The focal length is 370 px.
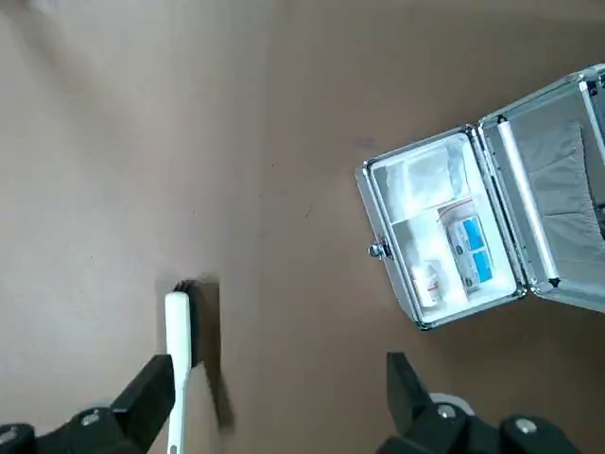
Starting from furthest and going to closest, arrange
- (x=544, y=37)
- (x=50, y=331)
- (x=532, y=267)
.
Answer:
1. (x=50, y=331)
2. (x=544, y=37)
3. (x=532, y=267)

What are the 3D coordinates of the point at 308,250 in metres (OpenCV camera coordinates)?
(0.008, 0.036, 0.621)

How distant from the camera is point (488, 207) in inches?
20.00

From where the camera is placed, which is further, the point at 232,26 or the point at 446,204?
the point at 232,26

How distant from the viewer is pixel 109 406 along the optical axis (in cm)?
10.5

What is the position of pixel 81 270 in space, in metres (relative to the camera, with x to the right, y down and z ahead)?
(-0.387, 0.074, 0.633)

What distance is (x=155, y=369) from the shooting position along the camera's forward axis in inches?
5.00

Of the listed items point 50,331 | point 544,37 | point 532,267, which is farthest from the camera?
point 50,331

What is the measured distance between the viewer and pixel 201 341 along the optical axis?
634 millimetres

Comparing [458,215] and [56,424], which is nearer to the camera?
[458,215]

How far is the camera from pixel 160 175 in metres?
0.620

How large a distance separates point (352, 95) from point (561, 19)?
358mm

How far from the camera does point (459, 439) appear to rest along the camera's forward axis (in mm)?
86

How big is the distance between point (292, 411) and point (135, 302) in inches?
13.15

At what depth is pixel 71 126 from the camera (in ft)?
2.032

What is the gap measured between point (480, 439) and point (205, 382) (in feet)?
2.053

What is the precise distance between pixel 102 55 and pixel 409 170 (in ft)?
1.774

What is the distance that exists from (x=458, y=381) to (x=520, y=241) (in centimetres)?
28.4

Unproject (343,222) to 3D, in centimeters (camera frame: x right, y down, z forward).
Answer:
(6.7, -1.0, 61.7)

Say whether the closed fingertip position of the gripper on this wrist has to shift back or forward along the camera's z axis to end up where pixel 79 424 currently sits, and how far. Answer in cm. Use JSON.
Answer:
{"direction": "back", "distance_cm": 6.2}

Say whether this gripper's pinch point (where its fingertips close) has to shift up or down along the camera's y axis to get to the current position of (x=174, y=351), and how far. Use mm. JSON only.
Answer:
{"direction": "down", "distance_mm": 141}

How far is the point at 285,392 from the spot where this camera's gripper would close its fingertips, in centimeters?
53.4

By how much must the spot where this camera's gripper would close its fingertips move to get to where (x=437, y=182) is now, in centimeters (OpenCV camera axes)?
(19.3, -11.9, 35.0)

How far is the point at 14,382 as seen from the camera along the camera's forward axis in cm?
64.7

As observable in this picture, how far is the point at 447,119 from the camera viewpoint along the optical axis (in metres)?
0.603

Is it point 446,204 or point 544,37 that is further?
point 544,37

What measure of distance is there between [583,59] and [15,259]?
101.5cm
